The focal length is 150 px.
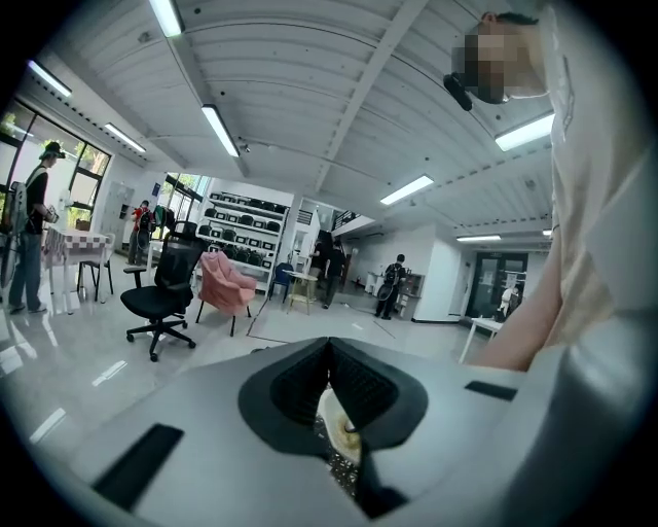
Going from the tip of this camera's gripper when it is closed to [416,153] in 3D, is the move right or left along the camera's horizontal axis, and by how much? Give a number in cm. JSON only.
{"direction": "right", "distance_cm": 129.1}

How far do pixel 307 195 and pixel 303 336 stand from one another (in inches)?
131.09

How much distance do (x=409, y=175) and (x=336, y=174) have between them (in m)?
1.42

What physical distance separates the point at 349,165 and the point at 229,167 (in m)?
2.96

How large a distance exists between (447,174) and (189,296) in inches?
147.86

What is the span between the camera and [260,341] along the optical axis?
1629 mm

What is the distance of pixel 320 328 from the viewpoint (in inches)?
94.14

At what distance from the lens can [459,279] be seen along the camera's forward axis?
13.479 ft

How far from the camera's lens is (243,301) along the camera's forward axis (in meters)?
1.68

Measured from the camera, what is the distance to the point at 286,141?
2.17 metres

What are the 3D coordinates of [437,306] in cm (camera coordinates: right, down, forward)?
(321.4, 126.3, 393.2)

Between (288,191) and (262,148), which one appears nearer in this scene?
(262,148)

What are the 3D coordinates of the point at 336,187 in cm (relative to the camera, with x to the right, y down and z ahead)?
(20.7, -181.7, 351.4)

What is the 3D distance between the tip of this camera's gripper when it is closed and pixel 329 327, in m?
2.62

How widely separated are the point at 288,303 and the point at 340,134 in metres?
3.19

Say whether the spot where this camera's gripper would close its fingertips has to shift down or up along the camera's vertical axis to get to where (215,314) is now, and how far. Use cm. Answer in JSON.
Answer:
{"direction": "down", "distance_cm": 67.4}

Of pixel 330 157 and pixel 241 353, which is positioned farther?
pixel 330 157

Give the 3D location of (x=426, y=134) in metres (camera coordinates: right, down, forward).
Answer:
(1.231, -1.623, 1.419)

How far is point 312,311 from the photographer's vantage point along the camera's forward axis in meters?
3.15

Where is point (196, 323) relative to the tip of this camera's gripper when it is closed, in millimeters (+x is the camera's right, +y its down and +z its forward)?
(-1595, 679, 1369)

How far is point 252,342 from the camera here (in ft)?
5.13

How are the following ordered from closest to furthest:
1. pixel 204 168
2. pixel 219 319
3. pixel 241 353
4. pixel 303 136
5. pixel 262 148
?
pixel 241 353 < pixel 219 319 < pixel 303 136 < pixel 262 148 < pixel 204 168

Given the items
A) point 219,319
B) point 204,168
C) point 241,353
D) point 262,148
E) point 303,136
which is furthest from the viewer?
point 204,168

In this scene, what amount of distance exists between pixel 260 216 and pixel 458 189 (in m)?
4.05

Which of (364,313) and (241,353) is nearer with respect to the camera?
(241,353)

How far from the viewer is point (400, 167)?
2.22 m

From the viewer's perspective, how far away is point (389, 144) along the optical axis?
1.82m
